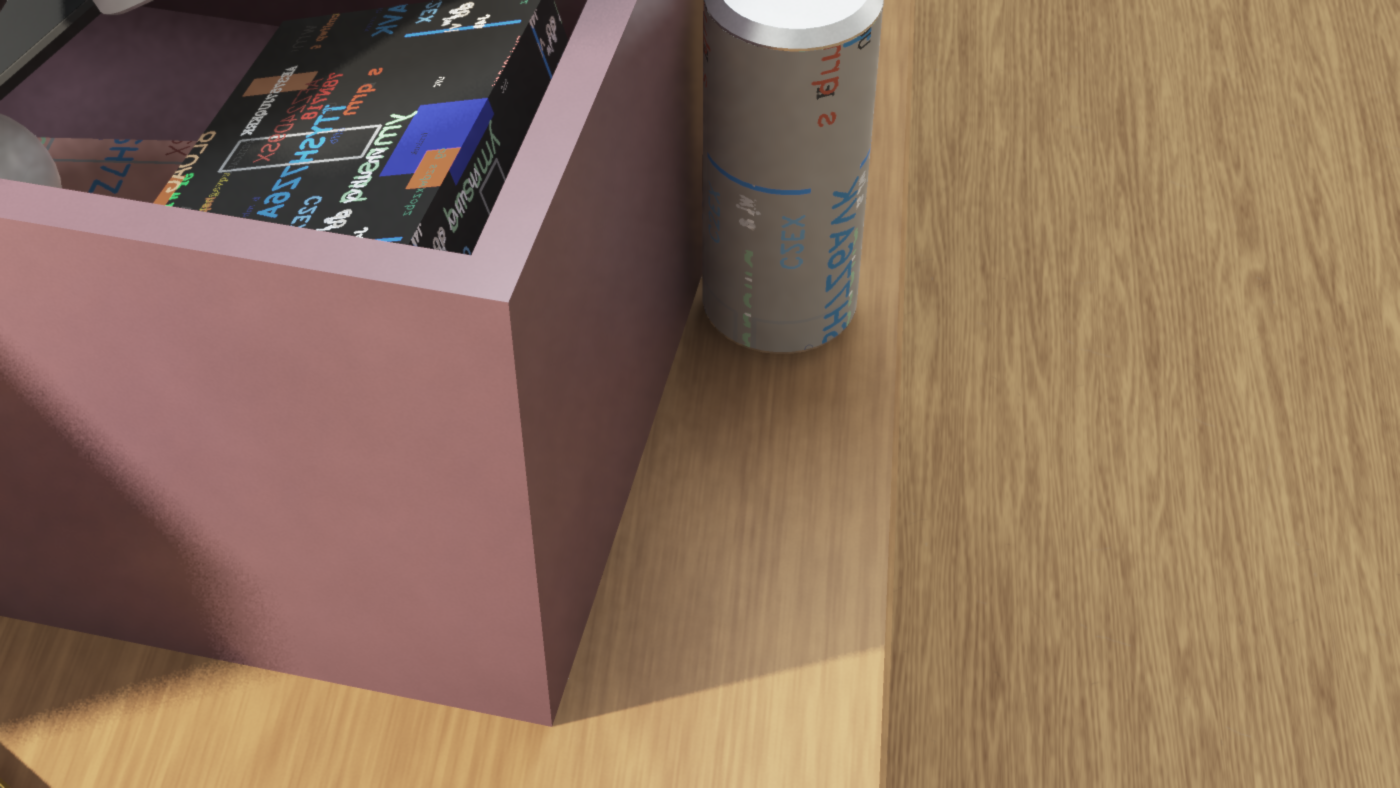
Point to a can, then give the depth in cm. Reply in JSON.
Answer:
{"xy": [786, 166], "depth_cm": 57.1}

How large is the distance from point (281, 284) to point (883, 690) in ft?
0.72

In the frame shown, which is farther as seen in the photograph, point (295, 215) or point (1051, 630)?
point (1051, 630)

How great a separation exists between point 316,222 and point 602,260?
0.08 metres

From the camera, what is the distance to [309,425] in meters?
0.46

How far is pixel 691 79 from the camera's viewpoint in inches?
22.86

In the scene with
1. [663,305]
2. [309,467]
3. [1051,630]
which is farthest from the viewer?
[1051,630]

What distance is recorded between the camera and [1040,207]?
1.79m

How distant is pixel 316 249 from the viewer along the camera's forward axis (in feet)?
1.39

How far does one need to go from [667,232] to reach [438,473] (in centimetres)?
15.0

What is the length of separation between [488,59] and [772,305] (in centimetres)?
12.3

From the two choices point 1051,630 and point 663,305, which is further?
point 1051,630

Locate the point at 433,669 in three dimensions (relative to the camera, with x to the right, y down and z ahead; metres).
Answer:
(-0.075, 0.077, 0.530)

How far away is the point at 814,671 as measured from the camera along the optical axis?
0.55 m

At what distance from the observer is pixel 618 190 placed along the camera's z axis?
0.50 meters

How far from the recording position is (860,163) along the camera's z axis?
586 millimetres

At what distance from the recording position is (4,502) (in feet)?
1.70

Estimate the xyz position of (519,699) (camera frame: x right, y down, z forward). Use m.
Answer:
(-0.051, 0.086, 0.531)
